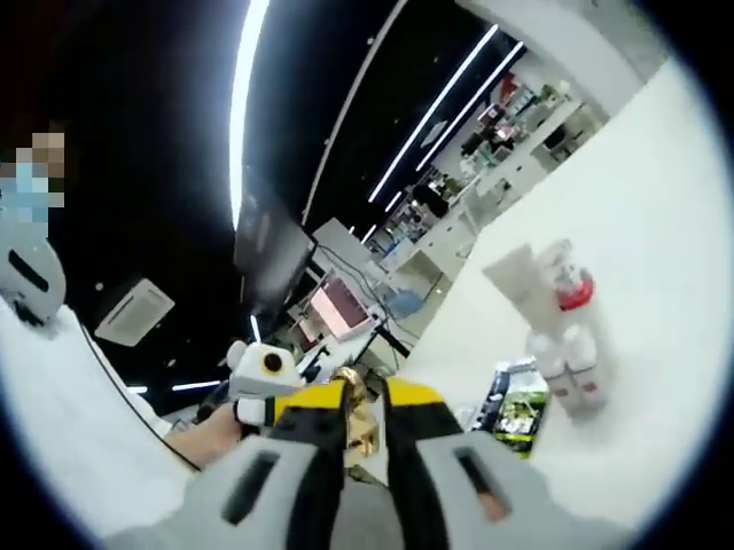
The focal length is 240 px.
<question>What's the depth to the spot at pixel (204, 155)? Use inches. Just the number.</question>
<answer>65.5</answer>
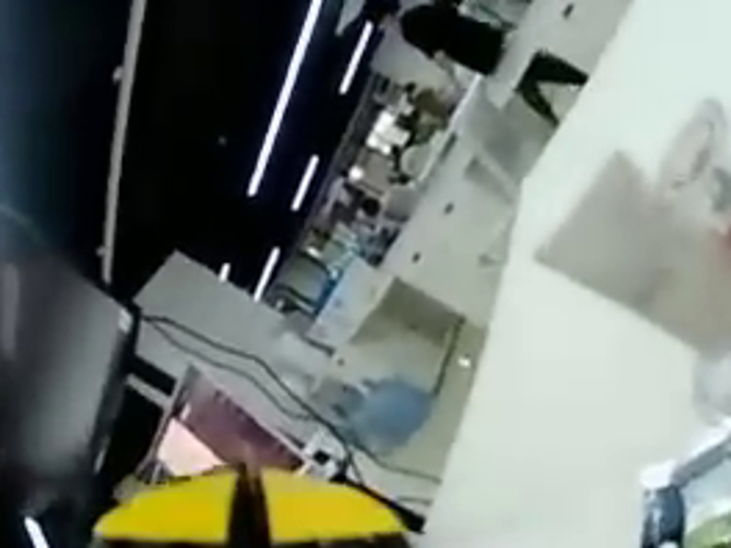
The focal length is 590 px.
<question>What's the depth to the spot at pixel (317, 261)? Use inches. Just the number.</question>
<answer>222.2</answer>
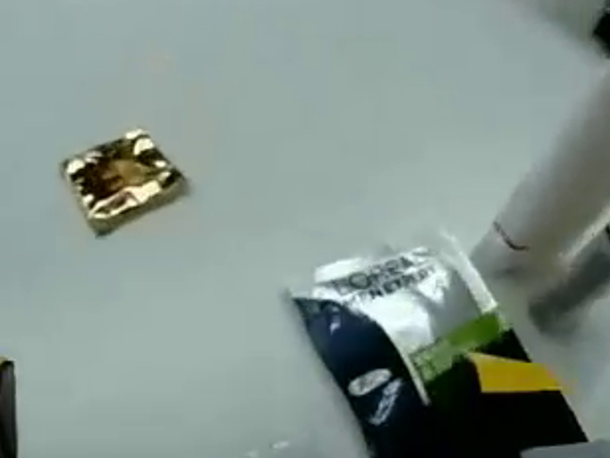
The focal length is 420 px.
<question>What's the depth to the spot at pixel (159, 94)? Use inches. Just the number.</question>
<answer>11.3</answer>
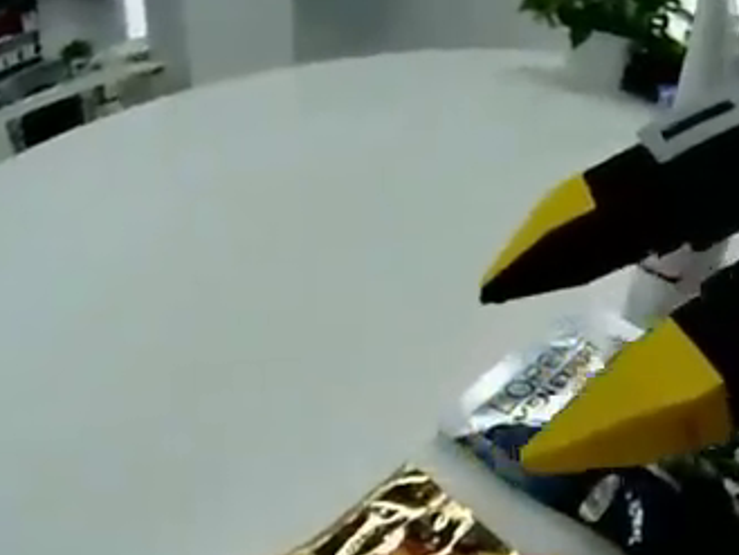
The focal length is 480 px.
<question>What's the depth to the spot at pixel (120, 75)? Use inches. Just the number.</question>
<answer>77.0</answer>
